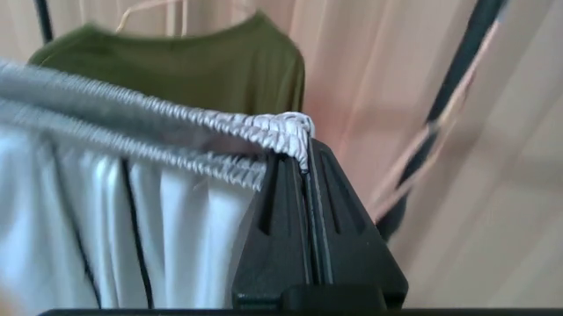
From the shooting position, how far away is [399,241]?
1.992 ft

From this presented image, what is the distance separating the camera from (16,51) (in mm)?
657

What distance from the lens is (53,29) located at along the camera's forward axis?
59.9 cm

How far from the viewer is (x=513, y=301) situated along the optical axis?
1.939ft
